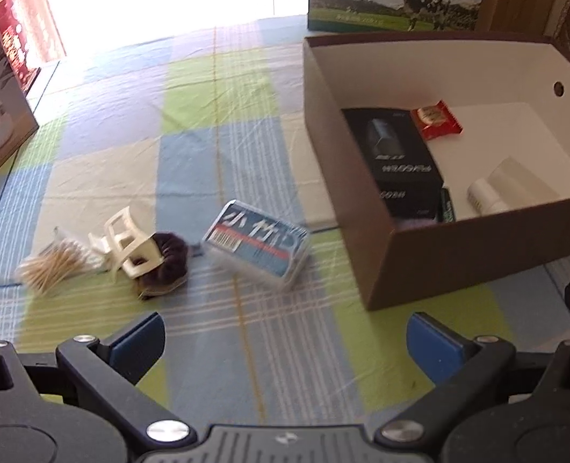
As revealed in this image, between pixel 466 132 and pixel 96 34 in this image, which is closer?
pixel 466 132

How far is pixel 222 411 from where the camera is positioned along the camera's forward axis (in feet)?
0.93

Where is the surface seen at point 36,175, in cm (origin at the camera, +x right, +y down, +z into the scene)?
(-31.3, -6.8, 43.1)

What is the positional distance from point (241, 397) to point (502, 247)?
0.23 metres

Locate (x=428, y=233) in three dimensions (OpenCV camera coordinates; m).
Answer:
(0.089, 0.002, 0.239)

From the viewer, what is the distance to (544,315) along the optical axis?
1.033 feet

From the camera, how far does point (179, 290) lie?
1.142ft

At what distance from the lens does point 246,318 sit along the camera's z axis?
33.1cm

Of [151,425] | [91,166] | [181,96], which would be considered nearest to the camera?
[151,425]

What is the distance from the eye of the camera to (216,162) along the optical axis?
0.43 metres

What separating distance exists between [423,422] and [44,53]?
5.597 ft

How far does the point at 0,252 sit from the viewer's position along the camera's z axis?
368mm

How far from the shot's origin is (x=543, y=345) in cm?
29.8

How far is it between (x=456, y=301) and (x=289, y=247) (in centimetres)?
15.8

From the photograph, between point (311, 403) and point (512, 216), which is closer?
point (512, 216)

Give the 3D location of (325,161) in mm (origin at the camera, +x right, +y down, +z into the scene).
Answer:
(40, -68, 385)

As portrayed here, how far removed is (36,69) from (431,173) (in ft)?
2.14

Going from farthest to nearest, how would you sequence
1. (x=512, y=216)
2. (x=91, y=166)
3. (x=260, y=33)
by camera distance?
(x=260, y=33) > (x=91, y=166) > (x=512, y=216)

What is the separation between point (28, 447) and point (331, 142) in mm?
329

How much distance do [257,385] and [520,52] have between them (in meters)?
0.49

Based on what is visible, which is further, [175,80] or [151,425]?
[175,80]

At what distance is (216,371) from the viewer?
30.3cm

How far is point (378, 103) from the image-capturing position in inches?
17.85
